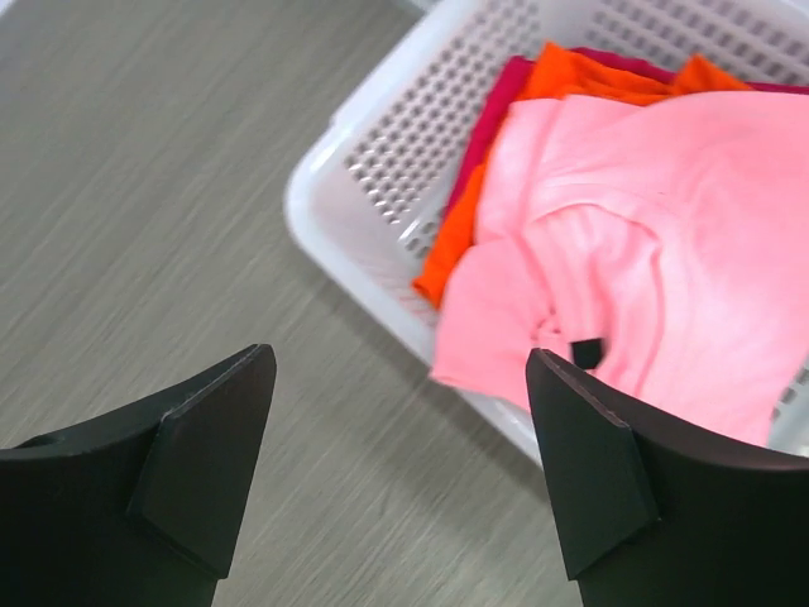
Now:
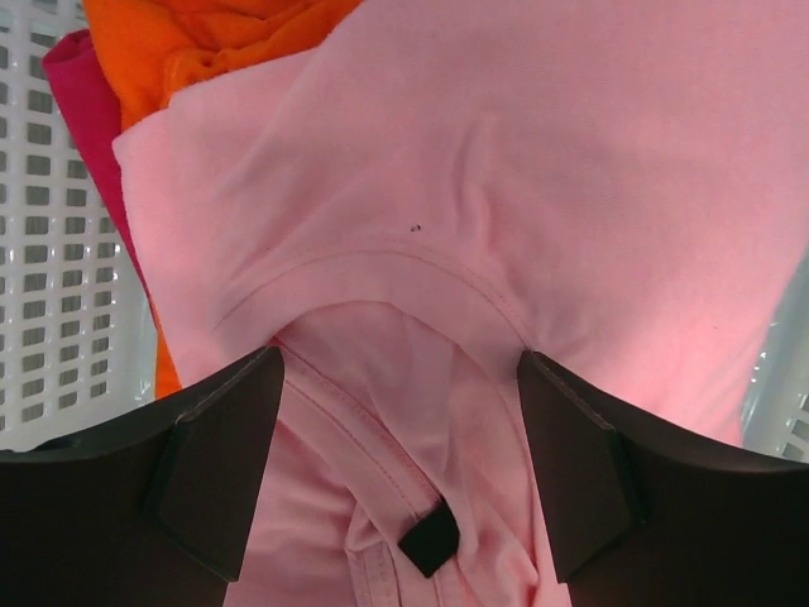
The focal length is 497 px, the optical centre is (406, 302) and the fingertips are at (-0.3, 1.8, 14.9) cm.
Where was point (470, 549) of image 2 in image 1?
[612, 363]
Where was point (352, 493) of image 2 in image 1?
[555, 307]
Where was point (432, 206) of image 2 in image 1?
[675, 187]
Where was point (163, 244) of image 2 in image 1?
[519, 151]
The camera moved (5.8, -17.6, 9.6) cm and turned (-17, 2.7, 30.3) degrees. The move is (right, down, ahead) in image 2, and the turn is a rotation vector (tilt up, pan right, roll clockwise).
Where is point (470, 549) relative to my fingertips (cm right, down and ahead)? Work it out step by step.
Match in image 1: (612, 363)
Lens distortion: small
Without the rotation = (612, 363) rotated by (17, -2.7, -30.3) degrees = (557, 112)
Disparity in y = 112 - 549 = -437 px
Pixels from centre = 112 - 302 = -190 px
Depth = (focal length * move down - pixels from centre * move ahead) / disparity = (497 * (-17.6) - (-190) * 9.6) / (-437) = (-8747.2 - (-1824)) / (-437) = -6923.2 / (-437) = 15.8 cm
Right of the camera = (x - centre x) * depth / focal length = (470 - 406) * 15.8 / 497 = 2.0 cm
Down from the camera = (y - centre y) * depth / focal length = (549 - 302) * 15.8 / 497 = 7.9 cm
Offset = (right, down, depth) - fingertips = (2.0, 7.9, 15.8) - (-0.3, 1.8, 14.9) = (2.3, 6.1, 0.9) cm
If I closed now, would that point be between the fingertips? no
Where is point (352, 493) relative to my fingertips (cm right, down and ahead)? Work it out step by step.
Match in image 1: (555, 307)
Lens distortion: small
Without the rotation = (555, 307) rotated by (17, -2.7, -30.3) degrees = (481, 88)
Disparity in y = 88 - 493 = -405 px
Pixels from centre = 88 - 302 = -214 px
Depth = (focal length * move down - pixels from centre * move ahead) / disparity = (497 * (-17.6) - (-214) * 9.6) / (-405) = (-8747.2 - (-2054.4)) / (-405) = -6692.8 / (-405) = 16.5 cm
Right of the camera = (x - centre x) * depth / focal length = (352 - 406) * 16.5 / 497 = -1.8 cm
Down from the camera = (y - centre y) * depth / focal length = (493 - 302) * 16.5 / 497 = 6.3 cm
Offset = (right, down, depth) - fingertips = (-1.8, 6.3, 16.5) - (-0.3, 1.8, 14.9) = (-1.5, 4.5, 1.6) cm
If I closed now, would that point be between the fingertips? no
